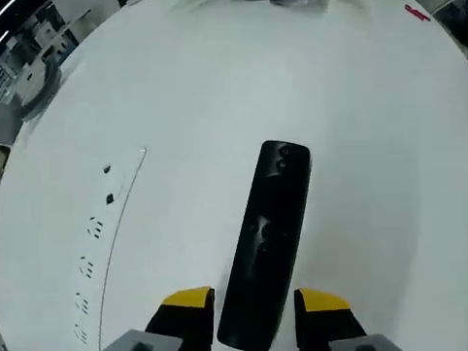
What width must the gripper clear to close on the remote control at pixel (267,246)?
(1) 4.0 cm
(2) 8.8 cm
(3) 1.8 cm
1

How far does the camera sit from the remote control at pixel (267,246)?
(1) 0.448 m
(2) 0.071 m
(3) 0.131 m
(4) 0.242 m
3

